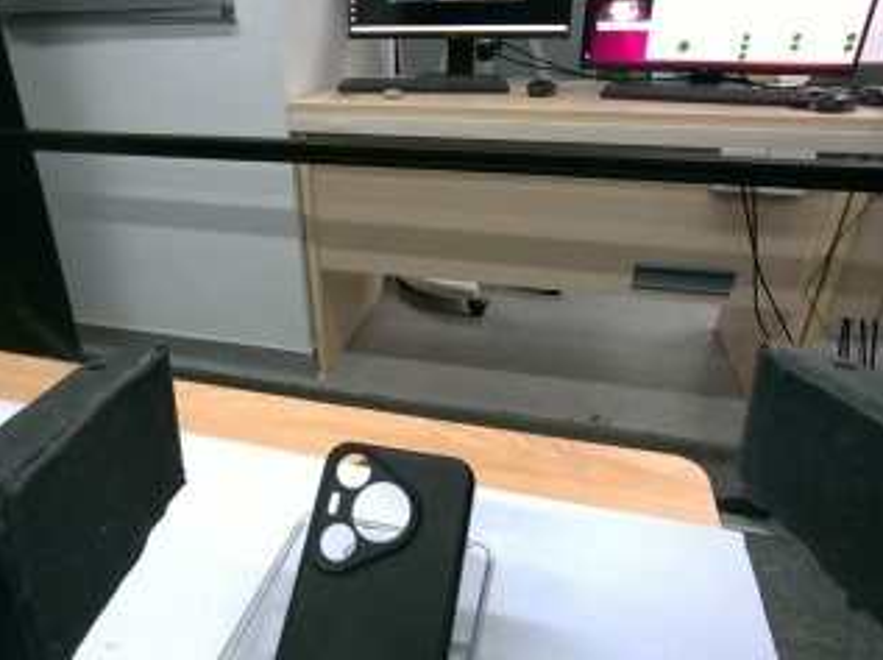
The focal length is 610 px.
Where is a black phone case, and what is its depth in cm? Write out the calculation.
Position in the image: (371, 611)
Opposite edges: (305, 548), (462, 573)
Size in pixels = √((462 - 305)² + (573 - 548)²) = 159 px
Actual size ≈ 7.5 cm
Distance = focal length · actual size / size in pixels = 610 · 7.5 / 159 = 28.8 cm
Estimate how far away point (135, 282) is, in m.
1.744
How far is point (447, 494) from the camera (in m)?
0.294
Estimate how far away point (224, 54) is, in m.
1.370
